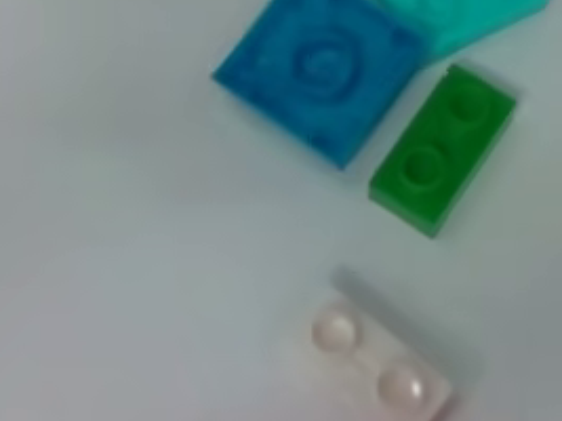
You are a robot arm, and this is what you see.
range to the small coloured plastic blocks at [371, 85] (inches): 9.9
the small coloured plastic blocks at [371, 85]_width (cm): 3.2
